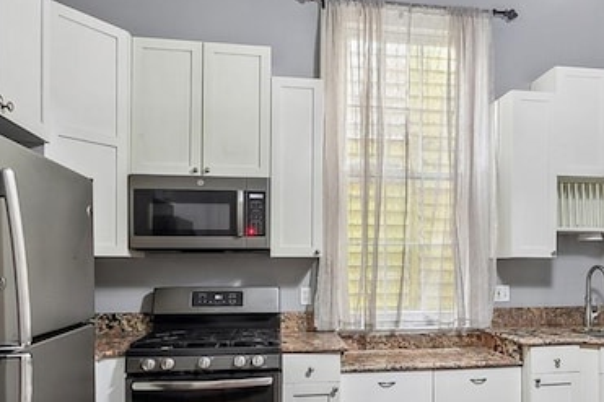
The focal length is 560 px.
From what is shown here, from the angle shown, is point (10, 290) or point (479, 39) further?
point (479, 39)

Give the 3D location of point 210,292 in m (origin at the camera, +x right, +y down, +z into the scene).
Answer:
(-0.53, 0.54, 3.32)

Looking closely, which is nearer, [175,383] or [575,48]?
[175,383]

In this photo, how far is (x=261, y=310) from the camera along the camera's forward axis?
3.33 metres

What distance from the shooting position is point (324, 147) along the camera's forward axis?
335 cm

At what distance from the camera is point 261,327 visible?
3324mm

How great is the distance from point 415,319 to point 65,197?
2263 mm

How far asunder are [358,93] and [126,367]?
6.65 feet

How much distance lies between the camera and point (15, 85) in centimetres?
212

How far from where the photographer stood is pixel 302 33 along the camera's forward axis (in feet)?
11.9

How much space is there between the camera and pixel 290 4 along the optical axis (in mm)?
3634

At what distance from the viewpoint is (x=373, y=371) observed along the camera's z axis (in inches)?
115

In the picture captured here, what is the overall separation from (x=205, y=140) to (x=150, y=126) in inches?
11.6

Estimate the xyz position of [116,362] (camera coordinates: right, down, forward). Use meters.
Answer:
(-0.89, 0.79, 2.74)

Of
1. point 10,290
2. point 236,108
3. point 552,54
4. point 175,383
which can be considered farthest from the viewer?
point 552,54

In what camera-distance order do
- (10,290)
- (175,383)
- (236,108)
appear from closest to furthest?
(10,290), (175,383), (236,108)

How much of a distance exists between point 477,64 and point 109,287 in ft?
8.63

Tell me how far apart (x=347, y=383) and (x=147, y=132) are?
172 cm

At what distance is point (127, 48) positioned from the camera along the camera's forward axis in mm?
3134

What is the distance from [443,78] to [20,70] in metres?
2.36

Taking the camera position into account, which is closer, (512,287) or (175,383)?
(175,383)

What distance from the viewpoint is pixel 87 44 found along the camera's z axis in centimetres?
297

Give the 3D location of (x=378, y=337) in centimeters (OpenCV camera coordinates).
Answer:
(48, 86, 339)
